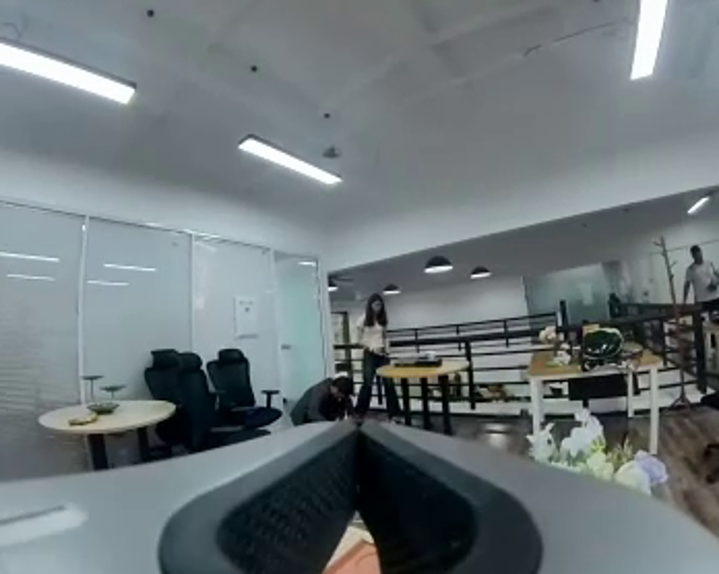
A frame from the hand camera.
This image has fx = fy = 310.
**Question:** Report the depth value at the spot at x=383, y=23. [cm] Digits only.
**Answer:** 222.5

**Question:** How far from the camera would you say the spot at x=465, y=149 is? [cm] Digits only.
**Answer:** 366.4

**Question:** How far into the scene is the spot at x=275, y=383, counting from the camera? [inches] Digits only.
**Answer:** 149.2

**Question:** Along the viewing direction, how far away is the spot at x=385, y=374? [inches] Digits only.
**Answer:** 122.9

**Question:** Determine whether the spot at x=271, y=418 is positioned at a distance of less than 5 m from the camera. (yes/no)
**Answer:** Yes

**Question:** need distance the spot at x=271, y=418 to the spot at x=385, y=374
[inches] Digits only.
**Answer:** 47.2

